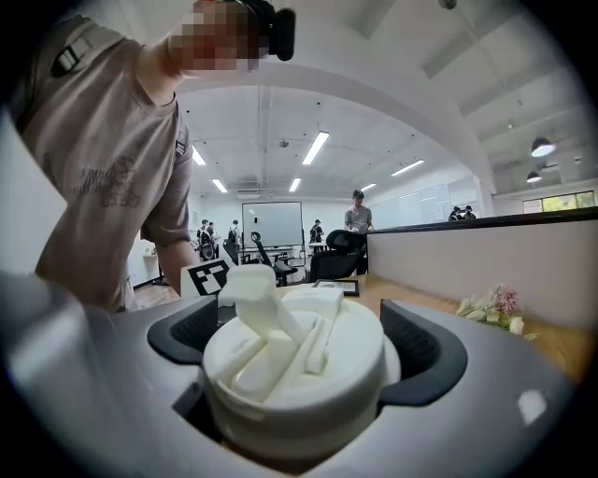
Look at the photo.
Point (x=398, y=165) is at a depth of 454.4 centimeters.
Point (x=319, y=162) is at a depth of 477.0 centimeters.
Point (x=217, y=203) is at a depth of 552.4 centimeters.
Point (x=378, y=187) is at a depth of 581.0 centimeters.
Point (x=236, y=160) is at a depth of 392.8 centimeters.
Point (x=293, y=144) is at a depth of 363.1 centimeters.
